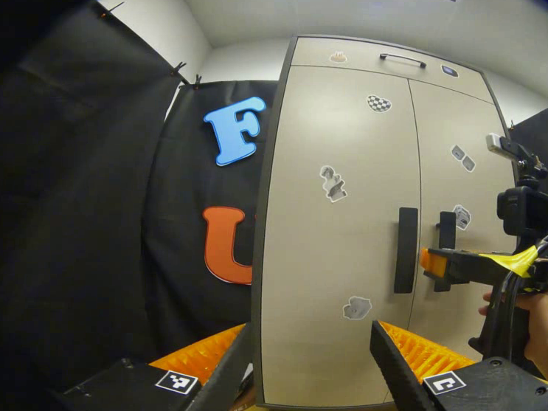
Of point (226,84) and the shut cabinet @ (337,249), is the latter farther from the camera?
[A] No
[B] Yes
A
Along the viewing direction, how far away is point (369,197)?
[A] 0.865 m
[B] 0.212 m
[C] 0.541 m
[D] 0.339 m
D
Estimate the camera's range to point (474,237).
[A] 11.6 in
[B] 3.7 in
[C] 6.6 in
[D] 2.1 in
A
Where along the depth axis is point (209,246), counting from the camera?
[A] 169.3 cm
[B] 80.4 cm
B
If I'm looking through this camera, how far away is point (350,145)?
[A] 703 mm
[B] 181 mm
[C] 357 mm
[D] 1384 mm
C
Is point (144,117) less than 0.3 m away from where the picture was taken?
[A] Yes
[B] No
B
